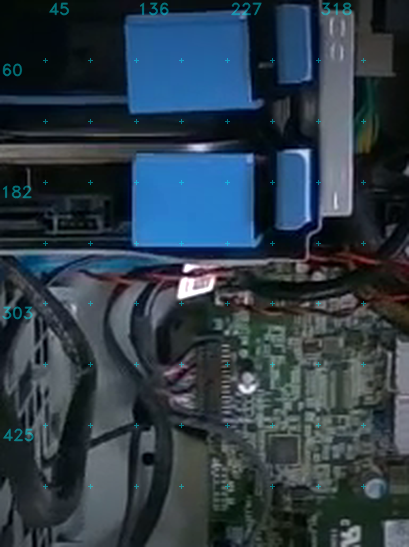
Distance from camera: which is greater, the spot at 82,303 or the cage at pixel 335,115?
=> The spot at 82,303.
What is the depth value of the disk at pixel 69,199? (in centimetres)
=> About 18.5 cm.
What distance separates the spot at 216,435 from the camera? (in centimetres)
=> About 34.2 cm.
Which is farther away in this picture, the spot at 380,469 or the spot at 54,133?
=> The spot at 380,469.
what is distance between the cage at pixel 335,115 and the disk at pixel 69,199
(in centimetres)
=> About 6.0 cm.
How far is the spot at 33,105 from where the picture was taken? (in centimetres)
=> About 21.1 cm.
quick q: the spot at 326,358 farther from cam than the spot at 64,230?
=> Yes.
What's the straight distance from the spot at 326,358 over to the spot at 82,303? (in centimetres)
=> About 9.7 cm.
